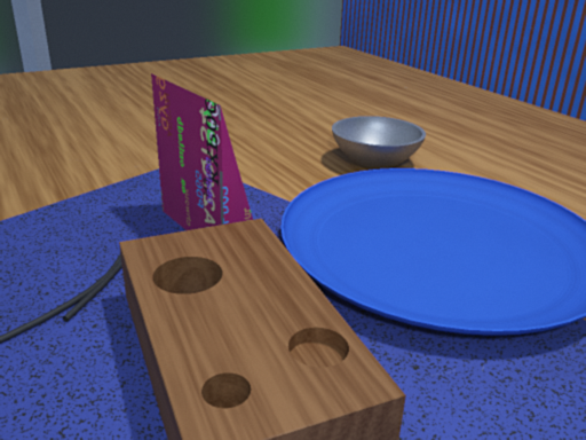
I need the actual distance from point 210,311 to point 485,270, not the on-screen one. 8.5 inches
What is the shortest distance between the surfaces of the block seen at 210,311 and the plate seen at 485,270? 0.6 inches
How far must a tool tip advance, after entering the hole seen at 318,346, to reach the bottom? 0.4 inches
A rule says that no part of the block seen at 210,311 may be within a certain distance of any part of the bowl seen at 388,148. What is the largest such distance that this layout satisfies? 7.7 inches
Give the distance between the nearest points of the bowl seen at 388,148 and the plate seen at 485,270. 0.7 inches
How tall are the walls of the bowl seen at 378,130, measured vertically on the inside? 1.3 inches
